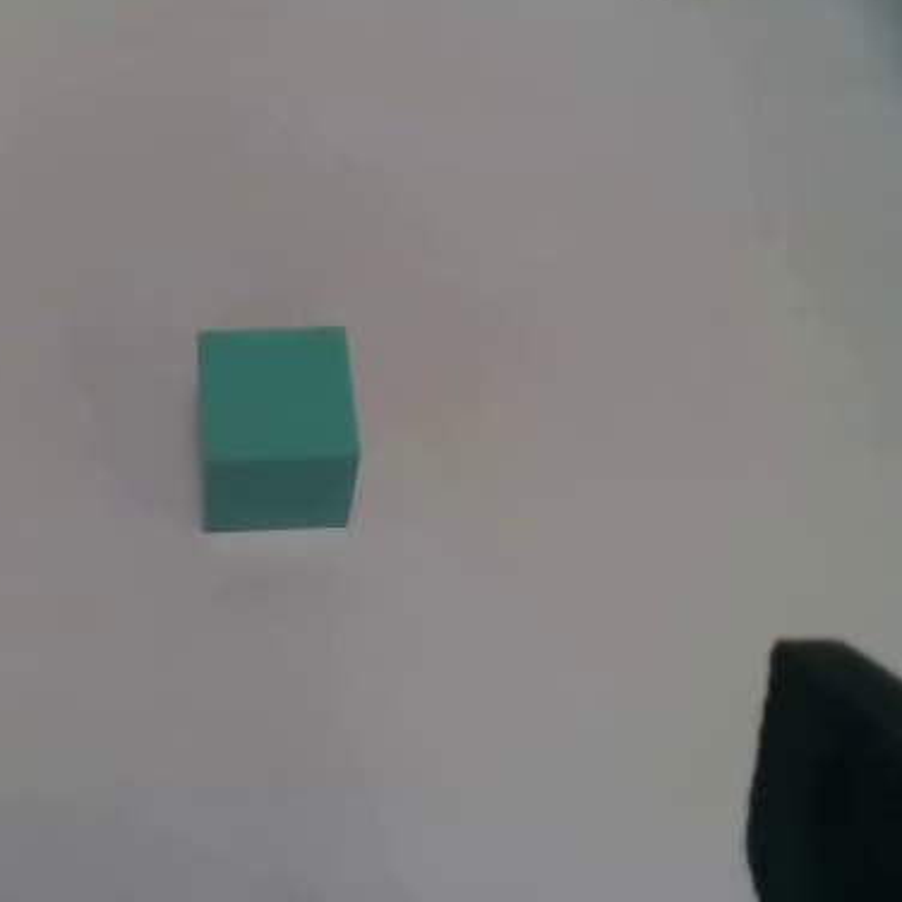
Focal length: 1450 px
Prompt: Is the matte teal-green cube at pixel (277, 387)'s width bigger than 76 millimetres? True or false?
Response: False.

